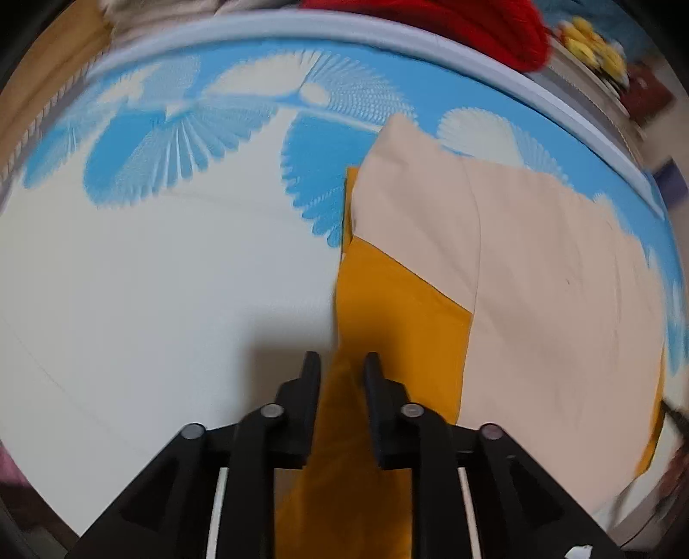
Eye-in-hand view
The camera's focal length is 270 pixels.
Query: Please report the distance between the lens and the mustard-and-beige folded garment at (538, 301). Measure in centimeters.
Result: 19.3 centimeters
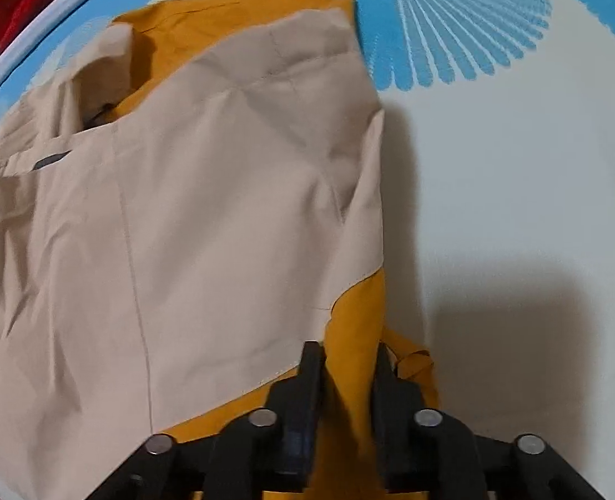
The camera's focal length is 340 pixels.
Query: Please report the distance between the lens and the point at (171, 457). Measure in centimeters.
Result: 6.5 centimeters
